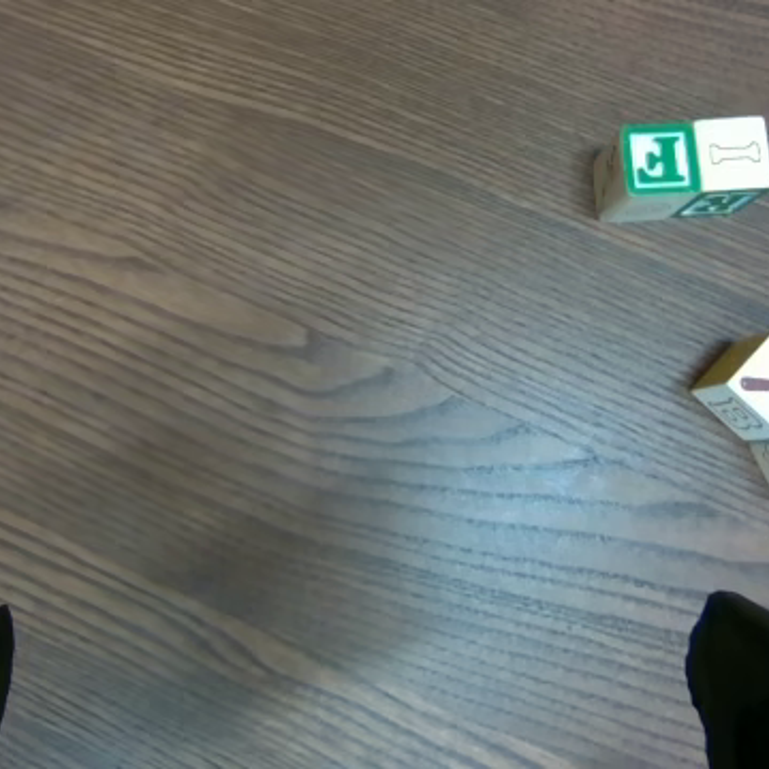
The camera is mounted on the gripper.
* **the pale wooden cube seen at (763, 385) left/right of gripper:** Right.
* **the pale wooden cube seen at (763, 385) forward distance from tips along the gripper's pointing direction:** 6.6 in.
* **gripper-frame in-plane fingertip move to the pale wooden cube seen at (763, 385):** Right by 6.7 in; down by 1.7 in.
